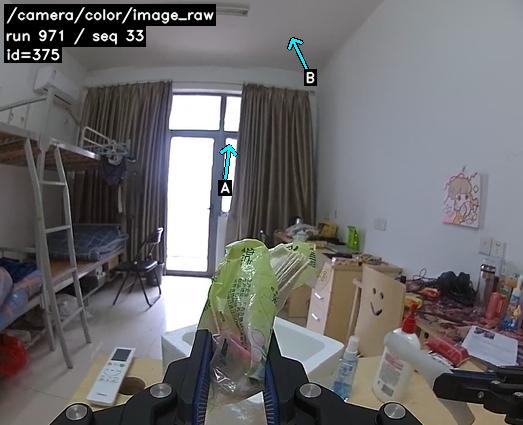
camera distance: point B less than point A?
yes
